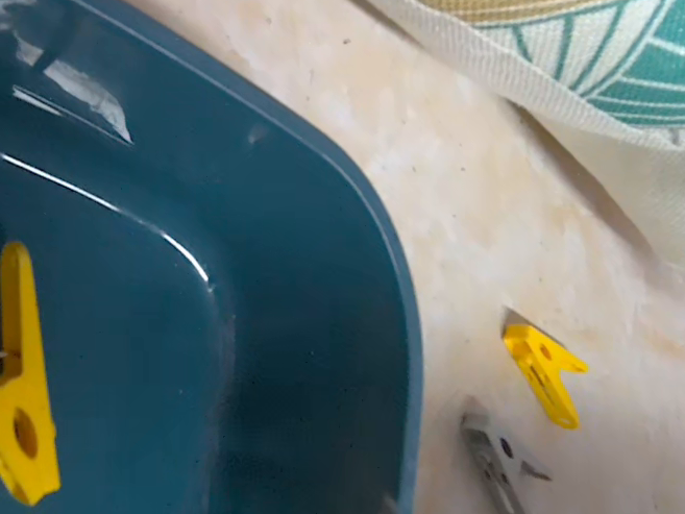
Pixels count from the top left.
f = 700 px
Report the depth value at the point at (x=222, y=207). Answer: 18.9 centimetres.
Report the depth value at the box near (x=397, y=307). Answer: 18.1 centimetres.
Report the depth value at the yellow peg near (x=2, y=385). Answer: 15.2 centimetres.
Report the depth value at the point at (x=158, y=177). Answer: 17.9 centimetres.
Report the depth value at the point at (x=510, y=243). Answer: 34.9 centimetres.
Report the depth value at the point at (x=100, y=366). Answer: 18.1 centimetres.
